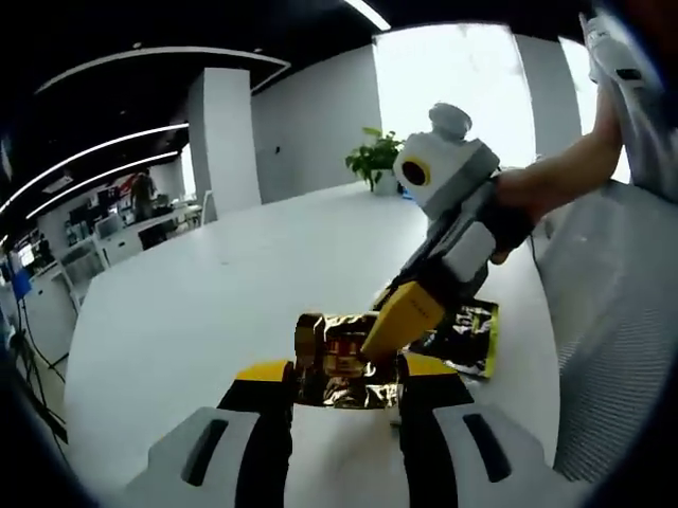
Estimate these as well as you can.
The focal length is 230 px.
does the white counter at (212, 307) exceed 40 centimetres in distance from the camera No.
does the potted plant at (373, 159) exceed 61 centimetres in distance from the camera Yes.
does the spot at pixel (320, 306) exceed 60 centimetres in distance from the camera No.
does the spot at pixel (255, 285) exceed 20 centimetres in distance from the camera Yes.
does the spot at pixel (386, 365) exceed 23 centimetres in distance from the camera No.
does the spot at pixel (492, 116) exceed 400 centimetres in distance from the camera No.
